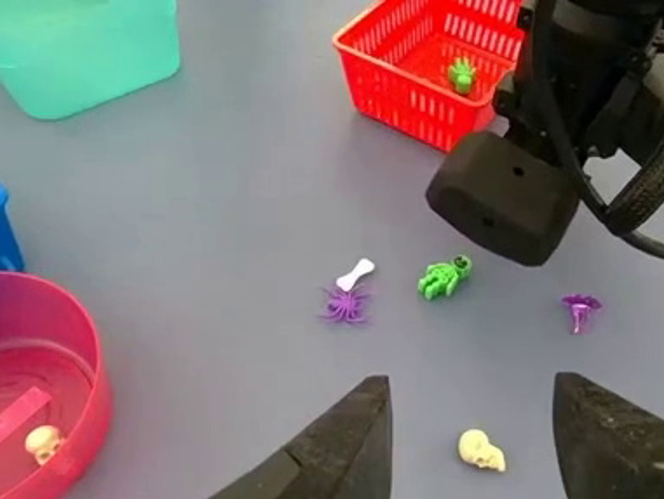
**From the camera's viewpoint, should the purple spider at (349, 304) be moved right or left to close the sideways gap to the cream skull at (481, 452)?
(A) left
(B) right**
B

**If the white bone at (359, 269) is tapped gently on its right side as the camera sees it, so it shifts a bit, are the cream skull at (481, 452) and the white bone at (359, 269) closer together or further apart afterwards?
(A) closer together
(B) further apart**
B

